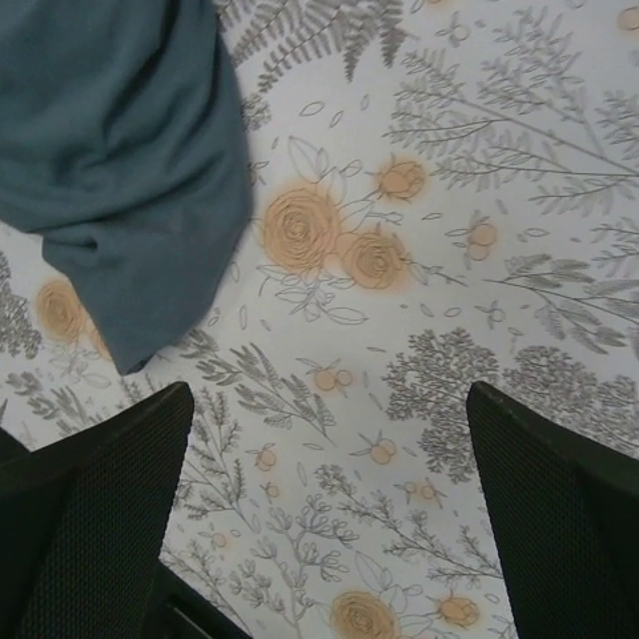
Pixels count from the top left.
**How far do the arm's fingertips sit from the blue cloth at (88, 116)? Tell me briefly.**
Right now, the blue cloth at (88, 116) is 184 mm from the gripper tips.

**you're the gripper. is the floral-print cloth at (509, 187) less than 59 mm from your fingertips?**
No

